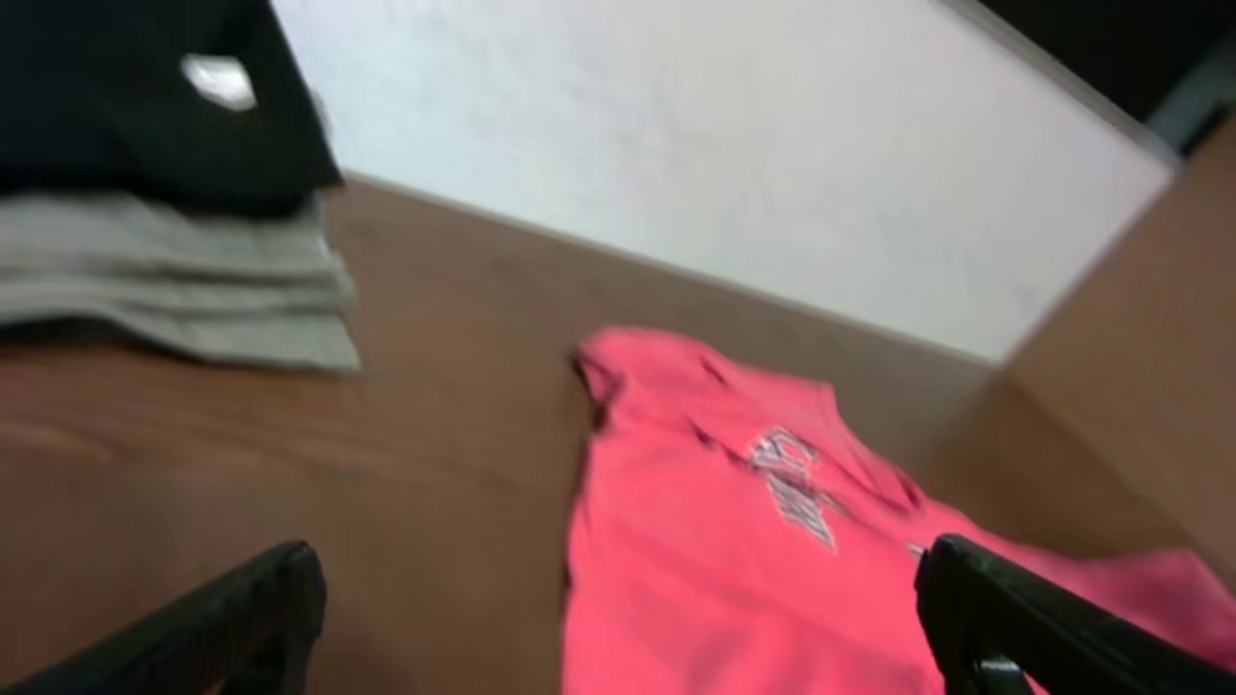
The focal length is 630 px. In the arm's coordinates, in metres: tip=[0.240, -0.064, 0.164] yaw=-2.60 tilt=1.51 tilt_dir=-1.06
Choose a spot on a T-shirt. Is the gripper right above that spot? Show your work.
T-shirt: pixel (754, 529)
Spot straight below the gripper: below the image
Offset right in the image ≈ 0.173 m
Offset up in the image ≈ 0.222 m
Image right, in the arm's axes = (cos(yaw), sin(yaw)) = (cos(-2.60), sin(-2.60)) = (-0.857, -0.516)
Image up, in the arm's axes = (-sin(yaw), cos(yaw)) = (0.516, -0.857)
Move = offset right × image right + offset up × image up = 0.173 × (-0.857, -0.516) + 0.222 × (0.516, -0.857) = (-0.034, -0.280) m
Target = tip + move = (0.240, -0.064) + (-0.034, -0.280) = (0.206, -0.344) m
Distance to move = √((-0.034)² + (-0.280)²) = 0.282 m
Lined up (within 0.02 m)? 0.282 ≥ 0.02, so no
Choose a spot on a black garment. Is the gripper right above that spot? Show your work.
Black garment: pixel (109, 124)
Spot straight below the gripper: below the image
Offset right in the image ≈ -0.209 m
Offset up in the image ≈ 0.211 m
Image right, in the arm's axes = (cos(yaw), sin(yaw)) = (cos(-2.60), sin(-2.60)) = (-0.857, -0.516)
Image up, in the arm's axes = (-sin(yaw), cos(yaw)) = (0.516, -0.857)
Move = offset right × image right + offset up × image up = -0.209 × (-0.857, -0.516) + 0.211 × (0.516, -0.857) = (0.288, -0.073) m
Target = tip + move = (0.240, -0.064) + (0.288, -0.073) = (0.528, -0.137) m
Distance to move = √(0.288² + (-0.073)²) = 0.297 m
Lined up (within 0.02 m)? 0.297 ≥ 0.02, so no
